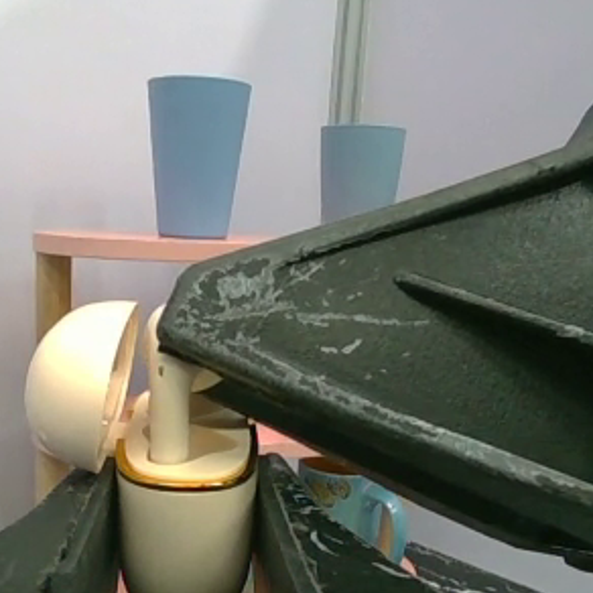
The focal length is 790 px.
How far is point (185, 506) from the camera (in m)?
0.114
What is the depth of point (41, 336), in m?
0.670
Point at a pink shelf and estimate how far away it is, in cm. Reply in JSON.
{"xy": [130, 246], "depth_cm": 61.0}
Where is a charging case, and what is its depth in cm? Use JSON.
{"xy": [187, 545], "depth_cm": 11.6}
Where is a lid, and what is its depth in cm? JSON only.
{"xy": [80, 382], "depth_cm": 12.2}
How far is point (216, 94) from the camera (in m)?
0.635
